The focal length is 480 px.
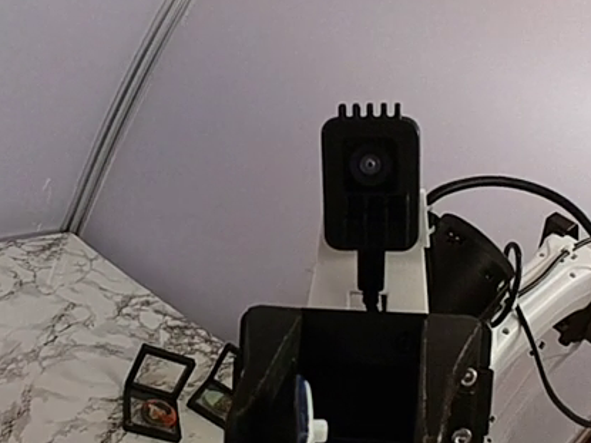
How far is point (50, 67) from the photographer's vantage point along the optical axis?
0.647m

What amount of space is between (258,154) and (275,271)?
197 mm

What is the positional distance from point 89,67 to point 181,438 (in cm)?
59.0

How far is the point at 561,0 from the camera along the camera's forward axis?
647mm

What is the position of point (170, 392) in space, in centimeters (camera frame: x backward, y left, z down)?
(-59.3, 16.6, 22.4)

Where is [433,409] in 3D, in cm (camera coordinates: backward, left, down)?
(-10.8, -3.4, 4.6)

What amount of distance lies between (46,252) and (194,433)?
0.416 m

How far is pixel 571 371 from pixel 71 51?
3.156 ft

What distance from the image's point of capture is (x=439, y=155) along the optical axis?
720mm

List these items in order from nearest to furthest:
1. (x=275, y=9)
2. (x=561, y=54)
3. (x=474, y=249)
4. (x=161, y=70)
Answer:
(x=474, y=249)
(x=561, y=54)
(x=275, y=9)
(x=161, y=70)

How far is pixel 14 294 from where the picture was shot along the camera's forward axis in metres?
0.589

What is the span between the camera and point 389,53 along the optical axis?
73.0 centimetres

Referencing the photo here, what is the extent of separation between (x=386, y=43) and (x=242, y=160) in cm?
30.7

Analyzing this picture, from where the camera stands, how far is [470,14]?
691 mm

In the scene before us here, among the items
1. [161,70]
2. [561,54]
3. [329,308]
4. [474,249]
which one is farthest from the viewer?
[161,70]

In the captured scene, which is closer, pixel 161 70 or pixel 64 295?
pixel 64 295

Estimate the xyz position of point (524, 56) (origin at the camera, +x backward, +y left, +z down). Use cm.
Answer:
(-67.3, -36.0, -26.4)

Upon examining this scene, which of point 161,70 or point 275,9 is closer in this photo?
point 275,9

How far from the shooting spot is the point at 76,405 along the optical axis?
47.6cm

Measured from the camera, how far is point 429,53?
71.4cm

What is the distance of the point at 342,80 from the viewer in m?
0.753

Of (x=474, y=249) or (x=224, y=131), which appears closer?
(x=474, y=249)

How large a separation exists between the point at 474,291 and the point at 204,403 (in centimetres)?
45.5
